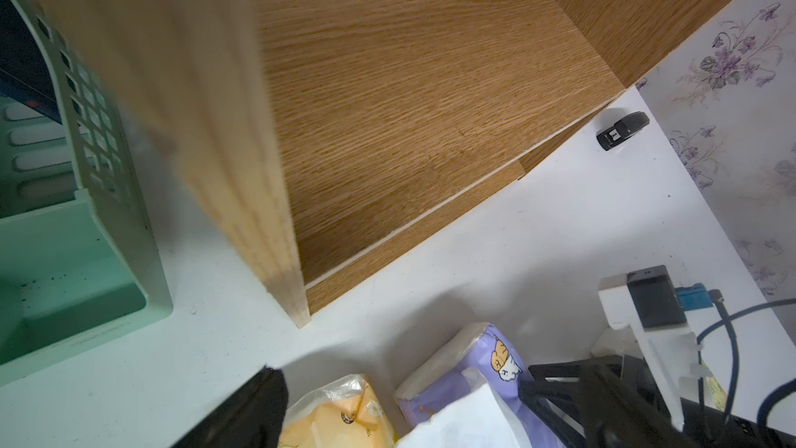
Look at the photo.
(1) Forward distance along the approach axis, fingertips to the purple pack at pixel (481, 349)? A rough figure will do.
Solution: 12 centimetres
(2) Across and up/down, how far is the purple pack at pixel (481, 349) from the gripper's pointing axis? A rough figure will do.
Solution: right: 4 centimetres, then down: 13 centimetres
